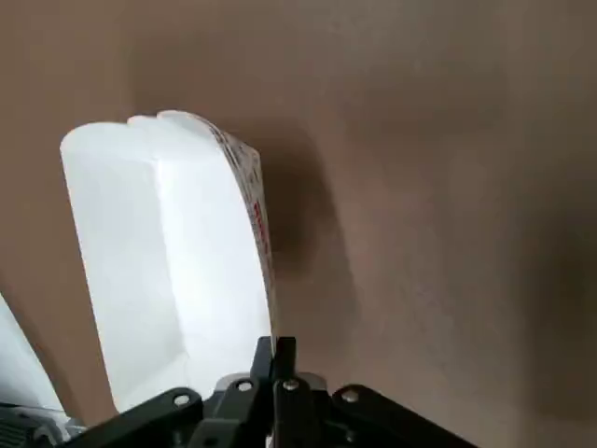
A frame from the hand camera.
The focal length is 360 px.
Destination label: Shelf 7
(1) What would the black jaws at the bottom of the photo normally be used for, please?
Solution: They are normally used for gripping and holding objects.
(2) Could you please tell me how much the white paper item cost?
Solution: Sorry, I can't tell from the photo.
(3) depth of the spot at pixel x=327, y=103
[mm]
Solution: Roughly 181 mm
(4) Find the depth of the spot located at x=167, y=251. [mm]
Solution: Roughly 201 mm
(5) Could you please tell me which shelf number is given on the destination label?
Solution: The label gives shelf number 7.
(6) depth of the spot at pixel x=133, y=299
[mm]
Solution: Roughly 192 mm
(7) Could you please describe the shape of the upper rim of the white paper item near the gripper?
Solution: Its upper rim is curved, with rounded edges.
